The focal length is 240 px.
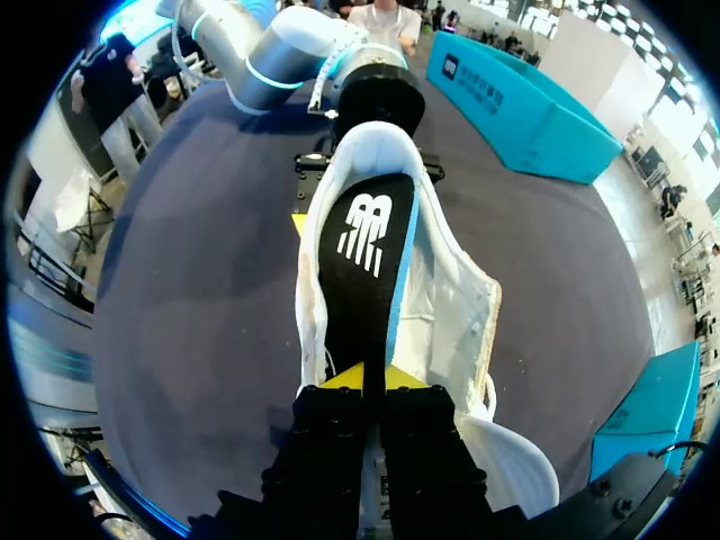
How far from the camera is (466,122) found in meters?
0.337

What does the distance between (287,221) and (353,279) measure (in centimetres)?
14.0

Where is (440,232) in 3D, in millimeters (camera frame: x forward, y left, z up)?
(125, -35, 24)

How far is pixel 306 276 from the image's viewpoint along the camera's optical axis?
0.111 metres

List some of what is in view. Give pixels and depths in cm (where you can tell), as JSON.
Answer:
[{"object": "insole", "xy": [366, 249], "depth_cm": 11.8}, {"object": "shoe", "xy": [456, 326]}]

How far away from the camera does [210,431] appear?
0.445 feet

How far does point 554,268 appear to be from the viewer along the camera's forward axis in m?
0.234

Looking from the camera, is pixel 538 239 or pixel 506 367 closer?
pixel 506 367

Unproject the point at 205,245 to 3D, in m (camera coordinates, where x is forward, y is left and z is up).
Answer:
(0.201, 0.179, 0.032)

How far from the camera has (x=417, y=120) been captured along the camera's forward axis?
0.160 meters

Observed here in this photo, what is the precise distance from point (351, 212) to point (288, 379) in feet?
0.444

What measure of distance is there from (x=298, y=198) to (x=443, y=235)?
114mm

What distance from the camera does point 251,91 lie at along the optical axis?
0.209 metres

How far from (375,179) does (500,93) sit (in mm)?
312

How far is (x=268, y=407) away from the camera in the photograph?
15.4 cm

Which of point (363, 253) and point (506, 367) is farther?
point (506, 367)

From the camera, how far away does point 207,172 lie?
240 millimetres

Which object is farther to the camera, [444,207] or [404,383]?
[444,207]
